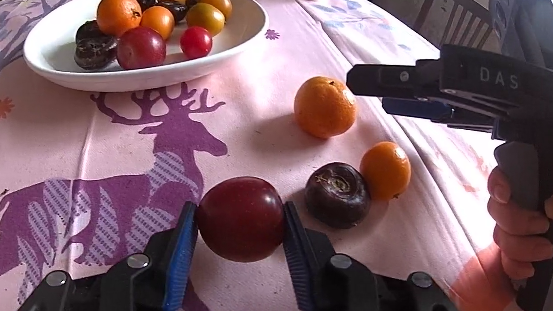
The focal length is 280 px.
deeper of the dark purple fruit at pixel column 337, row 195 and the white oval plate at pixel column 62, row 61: white oval plate
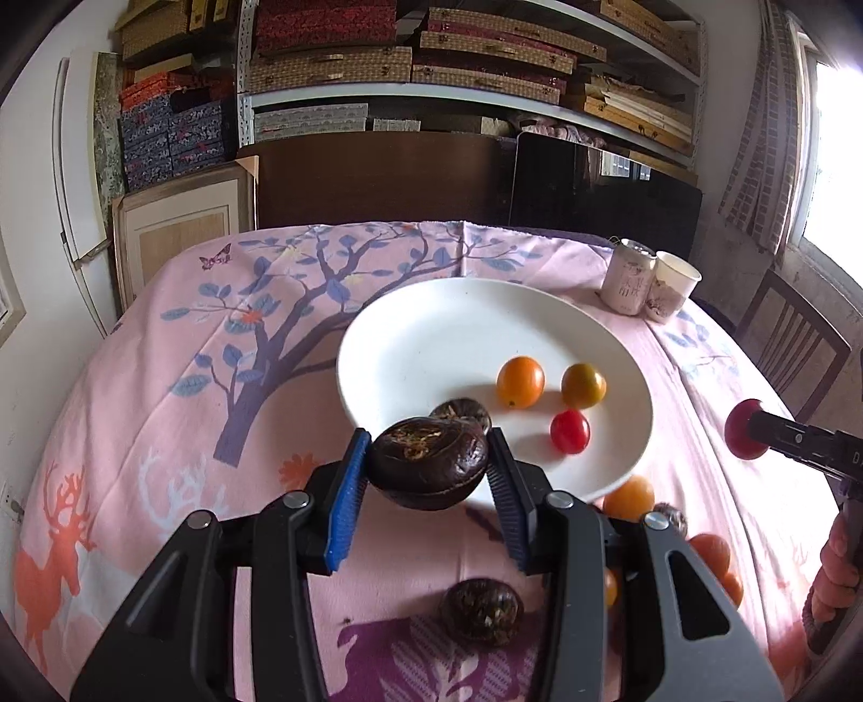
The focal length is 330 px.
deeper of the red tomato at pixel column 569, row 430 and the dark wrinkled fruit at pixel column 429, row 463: red tomato
